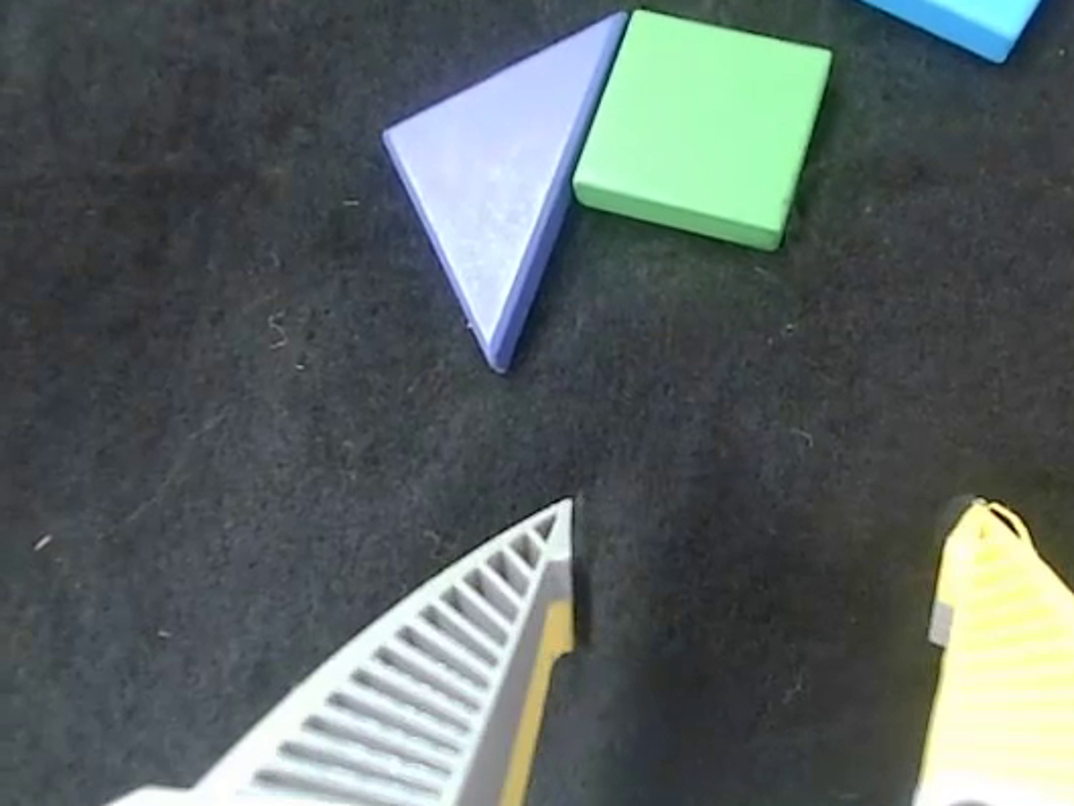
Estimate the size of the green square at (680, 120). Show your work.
True size ≈ 3.6 cm
Opposite edges: (601, 101), (804, 152)
Apparent size = √((804 - 601)² + (152 - 101)²) = 209 px
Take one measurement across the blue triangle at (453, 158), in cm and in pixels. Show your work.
True size ≈ 3.5 cm
Opposite edges: (385, 137), (569, 195)
Apparent size = √((569 - 385)² + (195 - 137)²) = 193 px
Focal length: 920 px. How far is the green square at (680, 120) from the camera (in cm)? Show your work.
Depth = focal length · true size / apparent size = 920 · 3.6 / 209 = 15.8 cm
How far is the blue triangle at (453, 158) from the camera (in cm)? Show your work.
Depth = focal length · true size / apparent size = 920 · 3.5 / 193 = 16.7 cm
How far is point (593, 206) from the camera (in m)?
0.16
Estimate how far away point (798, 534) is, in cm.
15.4
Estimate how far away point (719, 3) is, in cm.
17.1
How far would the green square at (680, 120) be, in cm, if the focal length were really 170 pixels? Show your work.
Depth = focal length · true size / apparent size = 170 · 3.6 / 209 = 2.9 cm
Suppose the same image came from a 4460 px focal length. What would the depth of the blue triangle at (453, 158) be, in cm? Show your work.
Depth = focal length · true size / apparent size = 4460 · 3.5 / 193 = 80.9 cm
